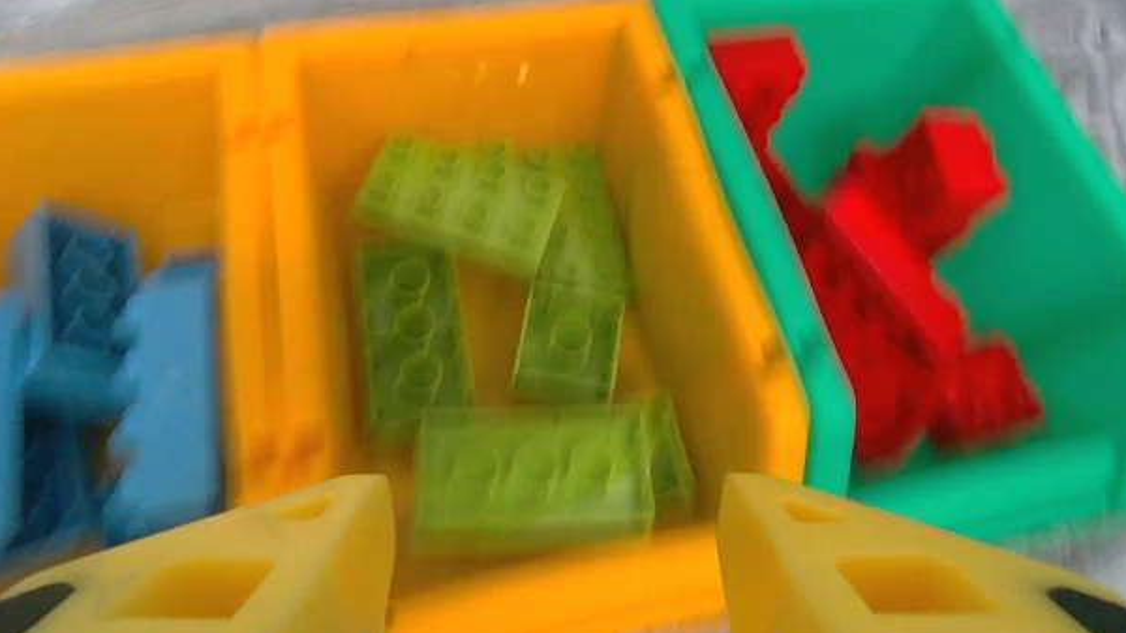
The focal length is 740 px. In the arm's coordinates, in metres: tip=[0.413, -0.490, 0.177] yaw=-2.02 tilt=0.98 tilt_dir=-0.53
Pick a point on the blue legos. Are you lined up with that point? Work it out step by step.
Blue legos: at (162, 372)
Spot straight below the gripper: (506, 588)
Offset right in the image ≈ -0.091 m
Offset up in the image ≈ 0.047 m
Image right, in the arm's axes = (cos(yaw), sin(yaw)) = (cos(-2.02), sin(-2.02)) = (-0.434, -0.901)
Image up, in the arm's axes = (-sin(yaw), cos(yaw)) = (0.901, -0.434)
Move = offset right × image right + offset up × image up = -0.091 × (-0.434, -0.901) + 0.047 × (0.901, -0.434) = (0.082, 0.062) m
Goal = tip + move = (0.413, -0.490) + (0.082, 0.062) = (0.495, -0.428) m
Length of the move = √(0.082² + 0.062²) = 0.103 m
Lined up (within 0.02 m)? 0.103 ≥ 0.02, so no
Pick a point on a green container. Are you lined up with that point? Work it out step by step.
Green container: at (986, 70)
Spot straight below the gripper: (506, 588)
Offset right in the image ≈ 0.155 m
Offset up in the image ≈ 0.158 m
Image right, in the arm's axes = (cos(yaw), sin(yaw)) = (cos(-2.02), sin(-2.02)) = (-0.434, -0.901)
Image up, in the arm's axes = (-sin(yaw), cos(yaw)) = (0.901, -0.434)
Move = offset right × image right + offset up × image up = 0.155 × (-0.434, -0.901) + 0.158 × (0.901, -0.434) = (0.075, -0.208) m
Goal = tip + move = (0.413, -0.490) + (0.075, -0.208) = (0.488, -0.698) m
Length of the move = √(0.075² + (-0.208)²) = 0.221 m
Lined up (within 0.02 m)? 0.221 ≥ 0.02, so no
